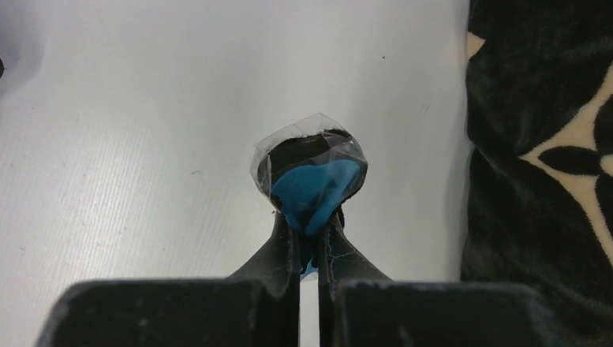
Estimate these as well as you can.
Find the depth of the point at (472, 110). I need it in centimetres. 40.8 cm
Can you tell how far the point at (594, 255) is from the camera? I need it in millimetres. 268 mm
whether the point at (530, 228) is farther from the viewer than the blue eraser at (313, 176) Yes
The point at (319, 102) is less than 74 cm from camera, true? Yes
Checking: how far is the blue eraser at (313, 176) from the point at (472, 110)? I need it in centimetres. 37.3 cm
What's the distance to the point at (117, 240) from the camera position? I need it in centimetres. 35.4 cm
